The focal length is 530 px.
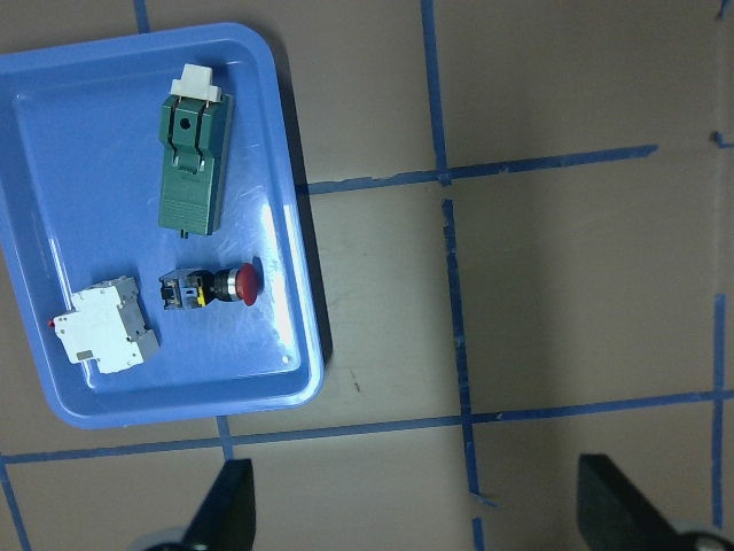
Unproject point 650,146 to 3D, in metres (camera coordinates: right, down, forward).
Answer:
(0.242, -0.113, 0.458)

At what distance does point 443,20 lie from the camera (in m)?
0.441

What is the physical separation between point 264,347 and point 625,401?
350 mm

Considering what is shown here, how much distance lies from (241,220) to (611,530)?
41.3 cm

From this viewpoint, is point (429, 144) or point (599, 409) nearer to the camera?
point (429, 144)

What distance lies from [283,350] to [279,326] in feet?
0.080

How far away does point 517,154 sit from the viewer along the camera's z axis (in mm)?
463

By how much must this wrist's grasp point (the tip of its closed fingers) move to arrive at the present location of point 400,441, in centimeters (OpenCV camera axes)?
(1.8, 10.5, 36.7)

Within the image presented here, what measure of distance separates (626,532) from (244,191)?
1.371 feet

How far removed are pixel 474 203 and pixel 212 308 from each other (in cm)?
26.1

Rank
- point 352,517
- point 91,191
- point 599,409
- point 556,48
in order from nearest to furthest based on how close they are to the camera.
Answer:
point 556,48, point 91,191, point 599,409, point 352,517

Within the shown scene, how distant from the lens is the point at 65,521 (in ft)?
1.834

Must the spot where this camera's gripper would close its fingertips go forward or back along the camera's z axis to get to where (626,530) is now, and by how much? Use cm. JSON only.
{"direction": "back", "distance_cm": 4.3}

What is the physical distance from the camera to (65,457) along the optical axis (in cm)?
54.2

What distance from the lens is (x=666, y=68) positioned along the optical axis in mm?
444

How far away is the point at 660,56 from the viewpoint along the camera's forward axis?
44.2 centimetres

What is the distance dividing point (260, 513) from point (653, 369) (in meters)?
0.415

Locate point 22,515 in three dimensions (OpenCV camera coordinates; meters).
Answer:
(-0.368, 0.252, 0.559)

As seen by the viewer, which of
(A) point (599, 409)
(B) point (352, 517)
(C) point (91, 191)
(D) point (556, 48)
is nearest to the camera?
(D) point (556, 48)

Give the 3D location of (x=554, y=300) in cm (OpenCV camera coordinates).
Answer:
(17.0, 2.1, 49.0)

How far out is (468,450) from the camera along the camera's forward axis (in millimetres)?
527

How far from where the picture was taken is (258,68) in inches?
16.81

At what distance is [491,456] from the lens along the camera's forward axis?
52.7 cm

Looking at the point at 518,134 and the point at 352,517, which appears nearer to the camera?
the point at 518,134

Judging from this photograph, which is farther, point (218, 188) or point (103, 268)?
point (103, 268)

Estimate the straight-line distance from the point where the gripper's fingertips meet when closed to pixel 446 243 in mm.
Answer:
339

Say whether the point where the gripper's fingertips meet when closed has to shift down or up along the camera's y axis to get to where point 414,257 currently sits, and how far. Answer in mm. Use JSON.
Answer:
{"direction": "up", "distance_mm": 76}
